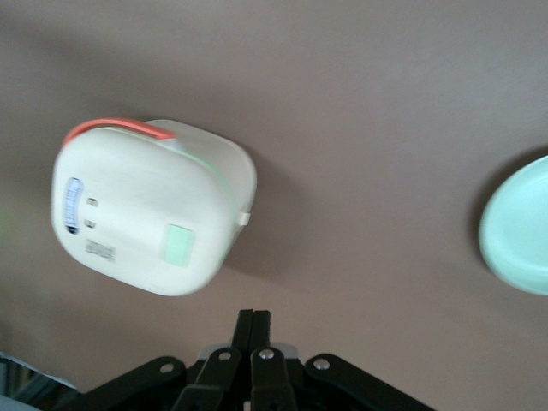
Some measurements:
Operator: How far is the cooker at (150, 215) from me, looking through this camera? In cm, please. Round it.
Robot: Around 32 centimetres.
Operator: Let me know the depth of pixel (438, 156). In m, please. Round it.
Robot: It's 0.43 metres away.
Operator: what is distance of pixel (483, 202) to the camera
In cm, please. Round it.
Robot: I'd say 44 centimetres.
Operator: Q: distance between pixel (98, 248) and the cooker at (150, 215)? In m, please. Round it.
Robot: roughly 0.08 metres
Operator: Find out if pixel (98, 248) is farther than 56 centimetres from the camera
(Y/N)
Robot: N
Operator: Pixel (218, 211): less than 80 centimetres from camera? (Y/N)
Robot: Y
